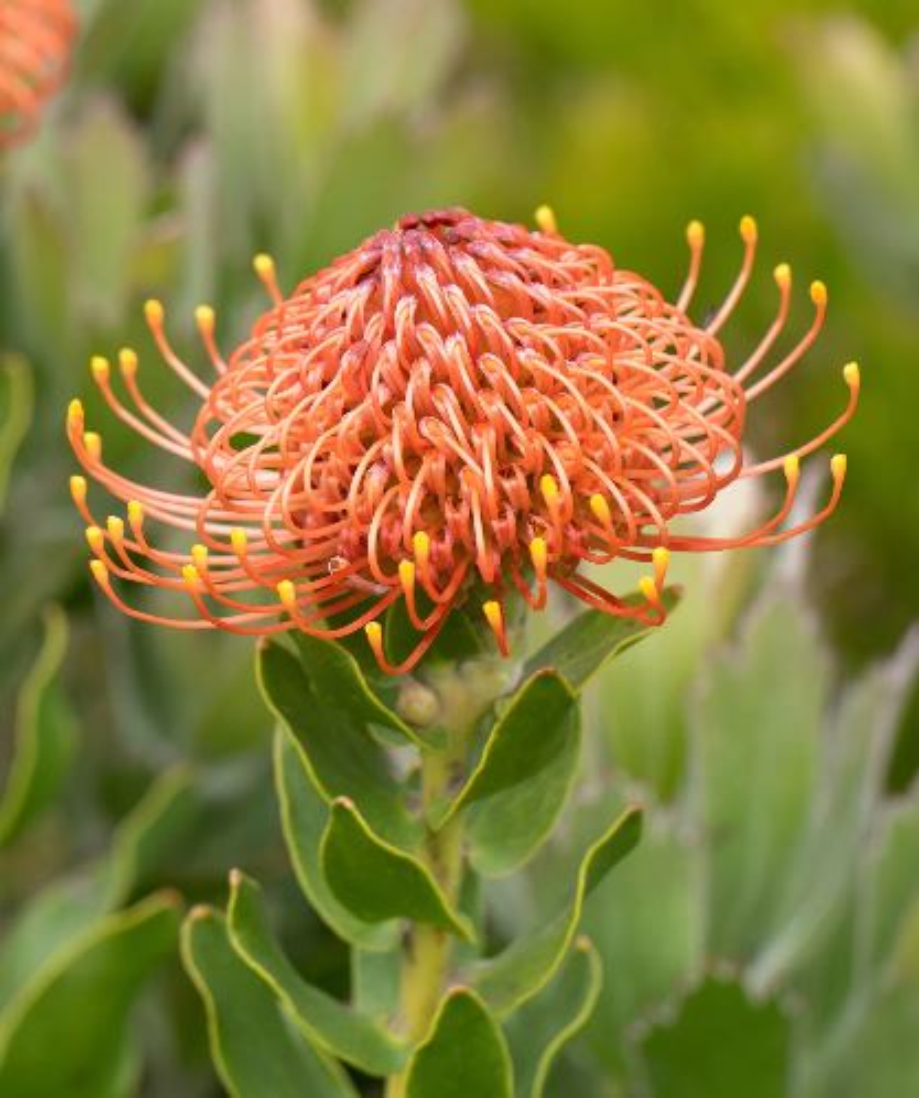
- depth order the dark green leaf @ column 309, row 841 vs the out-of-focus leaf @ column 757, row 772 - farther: out-of-focus leaf
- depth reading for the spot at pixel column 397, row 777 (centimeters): 50.9
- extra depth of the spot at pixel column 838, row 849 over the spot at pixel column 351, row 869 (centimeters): 12.9
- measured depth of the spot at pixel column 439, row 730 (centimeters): 48.4
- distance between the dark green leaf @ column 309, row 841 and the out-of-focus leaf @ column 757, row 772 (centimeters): 10.9
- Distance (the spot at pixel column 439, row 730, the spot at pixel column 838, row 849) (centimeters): 14.4
